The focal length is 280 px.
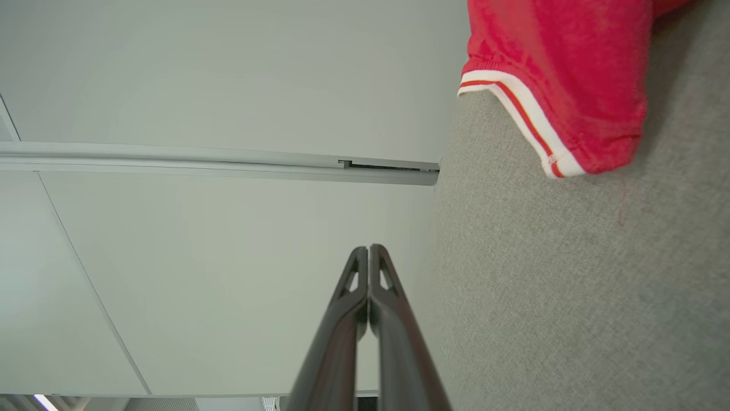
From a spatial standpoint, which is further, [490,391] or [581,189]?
[490,391]

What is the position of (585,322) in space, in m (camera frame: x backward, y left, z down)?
(-0.150, -0.122, 0.064)

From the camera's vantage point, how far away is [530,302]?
0.20 m

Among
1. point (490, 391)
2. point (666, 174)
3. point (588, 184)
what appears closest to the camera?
point (666, 174)

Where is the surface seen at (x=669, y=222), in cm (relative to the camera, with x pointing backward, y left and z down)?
(-11.3, -13.0, 0.7)

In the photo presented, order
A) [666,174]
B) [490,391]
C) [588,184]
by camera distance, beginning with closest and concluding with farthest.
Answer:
[666,174], [588,184], [490,391]

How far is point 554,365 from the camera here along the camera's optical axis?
0.551ft

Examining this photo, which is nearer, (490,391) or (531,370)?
(531,370)

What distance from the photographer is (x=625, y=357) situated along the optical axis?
0.12 meters

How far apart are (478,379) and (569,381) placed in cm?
11.7

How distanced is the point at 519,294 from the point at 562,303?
0.04 m

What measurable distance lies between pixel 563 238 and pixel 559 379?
8.4 cm

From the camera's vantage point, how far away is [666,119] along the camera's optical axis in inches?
4.62

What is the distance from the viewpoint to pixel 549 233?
7.30 inches

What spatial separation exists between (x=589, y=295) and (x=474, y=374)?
0.16m

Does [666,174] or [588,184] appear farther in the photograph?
[588,184]

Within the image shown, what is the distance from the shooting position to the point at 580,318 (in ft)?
0.50

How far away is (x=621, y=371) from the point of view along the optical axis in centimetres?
12.6

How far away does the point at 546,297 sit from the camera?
0.592 ft

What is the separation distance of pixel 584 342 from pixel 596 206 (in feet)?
0.24

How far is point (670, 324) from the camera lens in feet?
0.35

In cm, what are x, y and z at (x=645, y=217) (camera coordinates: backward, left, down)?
(-12.4, -13.0, 0.6)

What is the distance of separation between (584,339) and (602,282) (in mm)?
34
